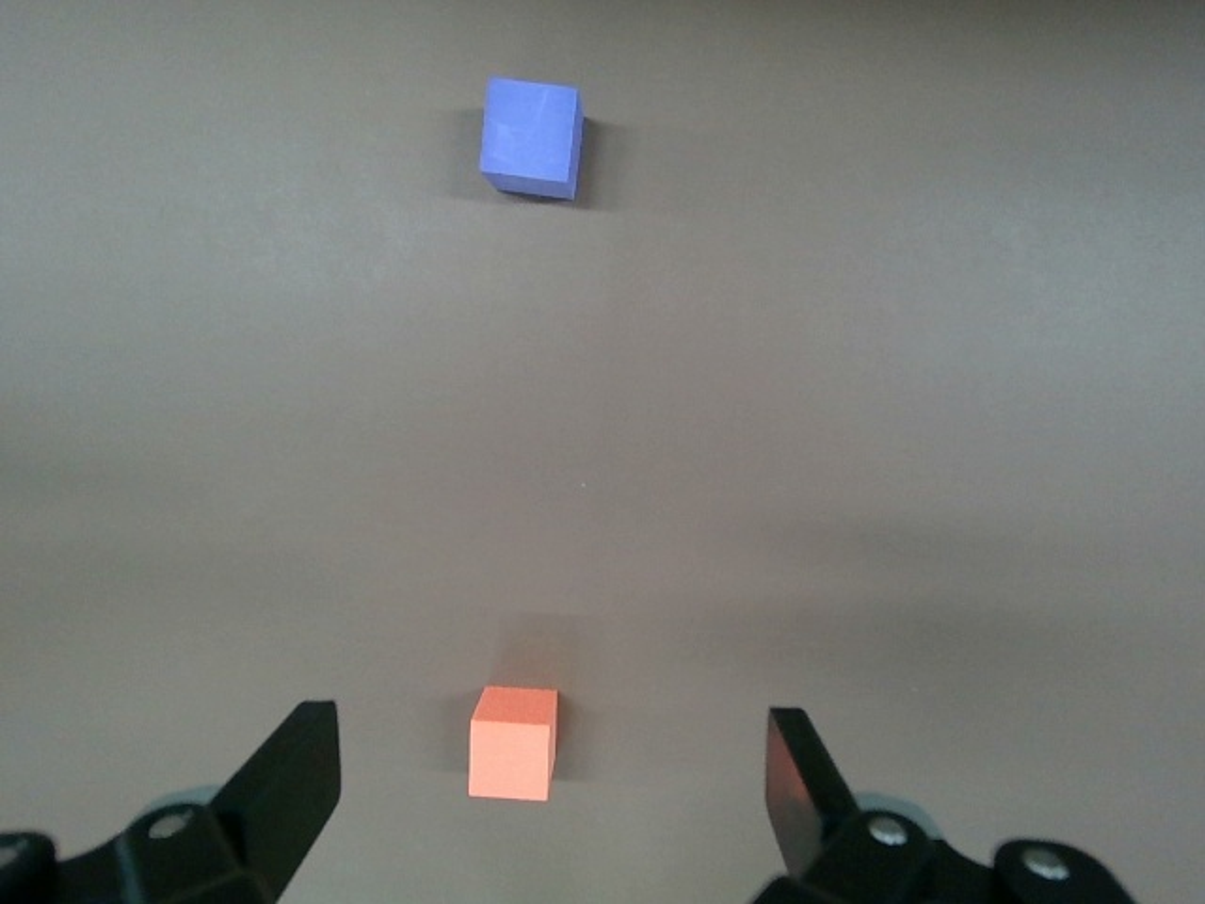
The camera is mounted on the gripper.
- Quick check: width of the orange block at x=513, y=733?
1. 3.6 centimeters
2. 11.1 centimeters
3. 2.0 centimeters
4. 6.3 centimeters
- 4. 6.3 centimeters
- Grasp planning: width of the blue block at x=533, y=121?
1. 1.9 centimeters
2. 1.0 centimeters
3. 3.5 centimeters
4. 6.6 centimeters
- 4. 6.6 centimeters
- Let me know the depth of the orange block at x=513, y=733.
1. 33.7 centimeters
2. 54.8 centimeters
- 2. 54.8 centimeters
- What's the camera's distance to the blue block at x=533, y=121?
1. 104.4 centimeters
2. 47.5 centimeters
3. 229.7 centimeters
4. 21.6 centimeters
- 2. 47.5 centimeters
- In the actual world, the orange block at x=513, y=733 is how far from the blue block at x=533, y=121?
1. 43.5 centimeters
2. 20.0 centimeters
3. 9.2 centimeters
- 1. 43.5 centimeters
